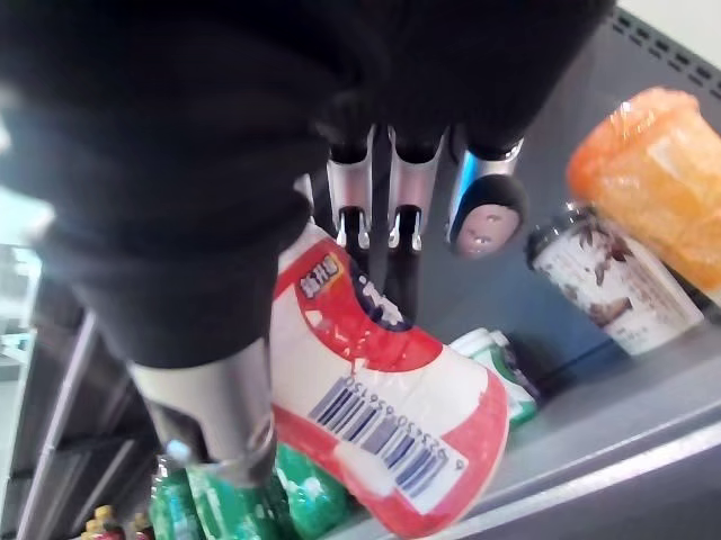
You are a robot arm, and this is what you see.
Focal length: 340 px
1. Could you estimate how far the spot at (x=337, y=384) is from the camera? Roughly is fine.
10 centimetres
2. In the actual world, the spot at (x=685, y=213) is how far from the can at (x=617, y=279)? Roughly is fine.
7 centimetres
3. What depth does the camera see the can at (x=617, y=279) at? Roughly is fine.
24 centimetres
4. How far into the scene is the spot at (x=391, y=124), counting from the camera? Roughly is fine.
7 centimetres
